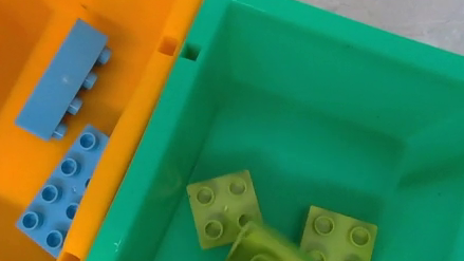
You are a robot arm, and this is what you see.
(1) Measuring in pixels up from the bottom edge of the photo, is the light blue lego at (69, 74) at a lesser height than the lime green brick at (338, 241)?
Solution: no
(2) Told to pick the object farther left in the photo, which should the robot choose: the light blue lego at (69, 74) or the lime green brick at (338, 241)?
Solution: the light blue lego
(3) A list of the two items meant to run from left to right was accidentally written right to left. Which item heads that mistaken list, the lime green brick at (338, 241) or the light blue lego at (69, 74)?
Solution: the lime green brick
